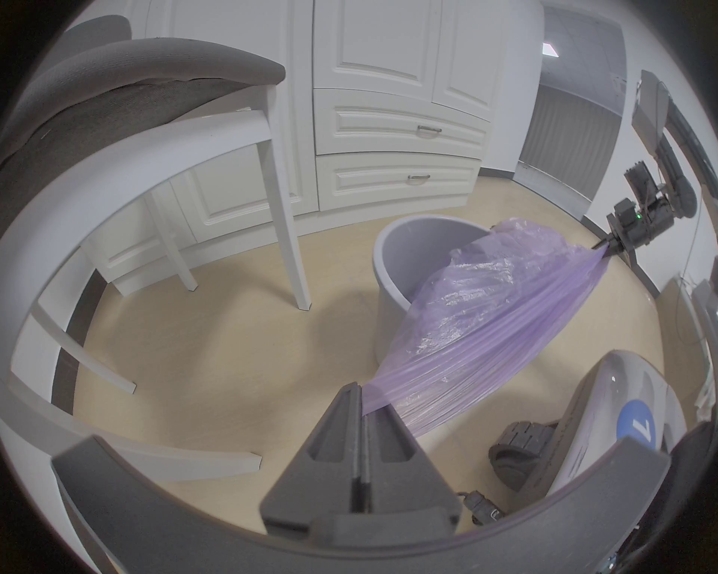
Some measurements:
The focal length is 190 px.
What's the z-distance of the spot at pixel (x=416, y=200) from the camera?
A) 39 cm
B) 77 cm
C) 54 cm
B
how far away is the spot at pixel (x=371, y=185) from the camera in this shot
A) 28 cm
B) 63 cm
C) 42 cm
B
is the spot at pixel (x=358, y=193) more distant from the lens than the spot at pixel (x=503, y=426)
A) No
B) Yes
B
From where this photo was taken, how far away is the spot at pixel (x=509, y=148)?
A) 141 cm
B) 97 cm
A
